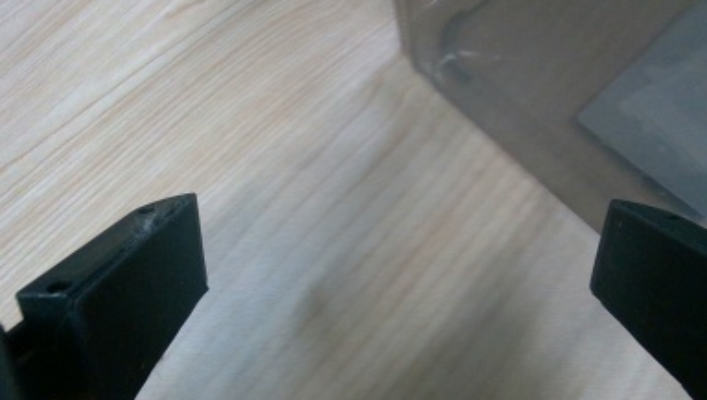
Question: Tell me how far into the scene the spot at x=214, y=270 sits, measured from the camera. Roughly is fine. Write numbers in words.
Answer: One hundred thirty-five millimetres

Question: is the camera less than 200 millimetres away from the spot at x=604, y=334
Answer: Yes

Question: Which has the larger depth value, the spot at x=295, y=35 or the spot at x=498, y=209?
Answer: The spot at x=295, y=35

